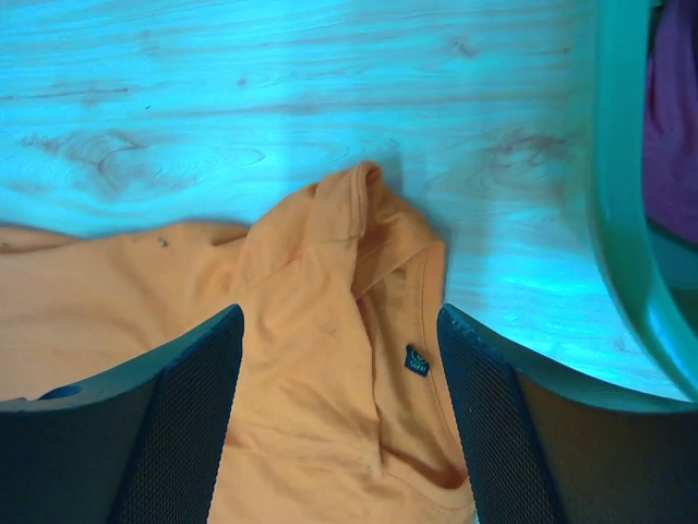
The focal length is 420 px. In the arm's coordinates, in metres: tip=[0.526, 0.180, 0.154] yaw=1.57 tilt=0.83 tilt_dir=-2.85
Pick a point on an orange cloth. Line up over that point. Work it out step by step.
Orange cloth: at (343, 437)
Spot straight below the gripper: (404, 276)
Gap right in the picture ~ -0.044 m
Gap up in the picture ~ -0.117 m
Picture right, in the arm's axes = (cos(yaw), sin(yaw)) = (cos(1.57), sin(1.57)) = (0.001, 1.000)
Picture up, in the arm's axes = (-sin(yaw), cos(yaw)) = (-1.000, 0.001)
Move = gap right * picture right + gap up * picture up = -0.044 * (0.001, 1.000) + (-0.117) * (-1.000, 0.001) = (0.117, -0.044) m
Target = tip + move = (0.526, 0.180) + (0.117, -0.044) = (0.643, 0.136) m
Distance to move = sqrt(0.117**2 + (-0.044)**2) = 0.125 m
Already lined up (within 0.02 m)? 0.125 >= 0.02, so no
